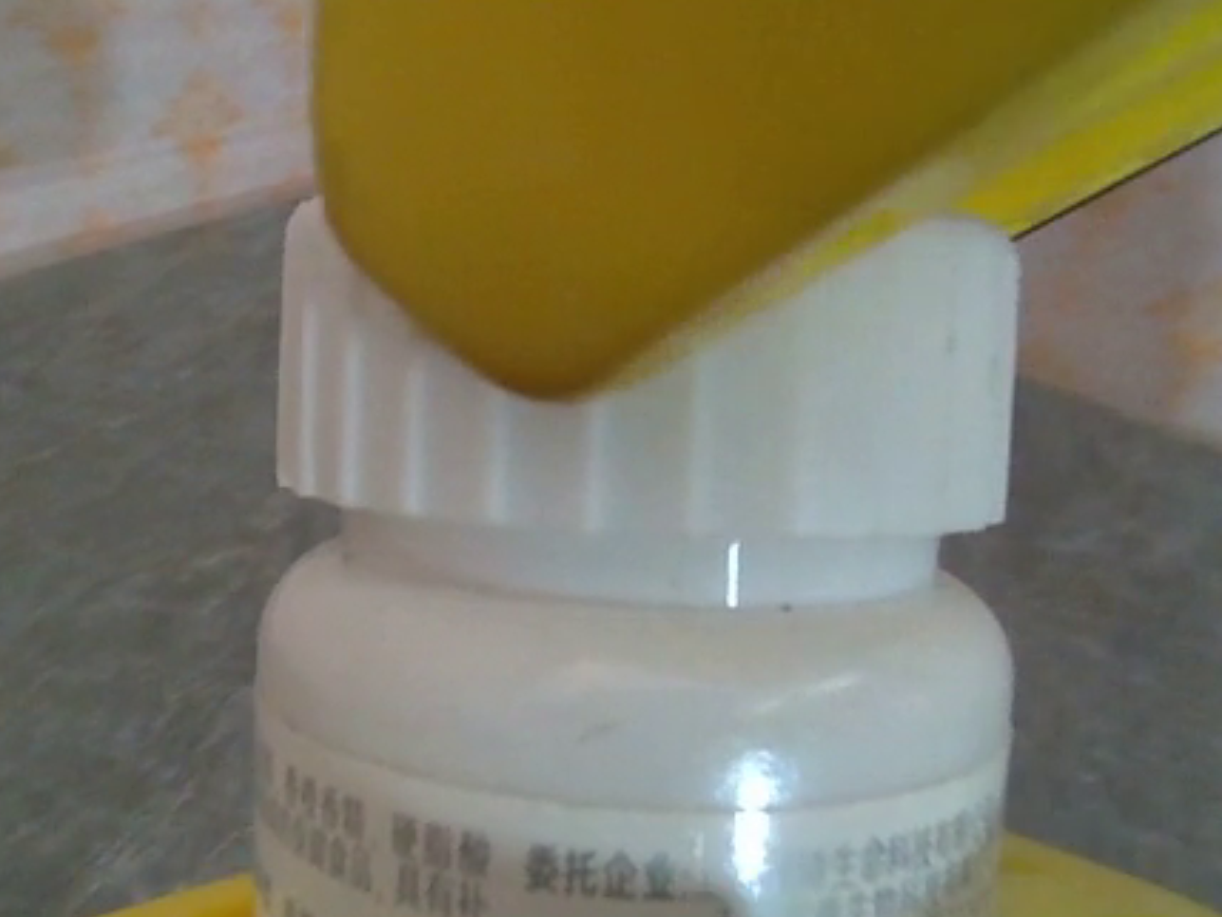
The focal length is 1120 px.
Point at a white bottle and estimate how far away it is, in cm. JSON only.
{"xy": [633, 699], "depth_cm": 5.2}
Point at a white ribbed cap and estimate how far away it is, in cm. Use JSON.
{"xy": [847, 414], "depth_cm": 5.5}
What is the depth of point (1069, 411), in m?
0.54
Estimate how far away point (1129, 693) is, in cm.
36.5
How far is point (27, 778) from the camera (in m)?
0.27
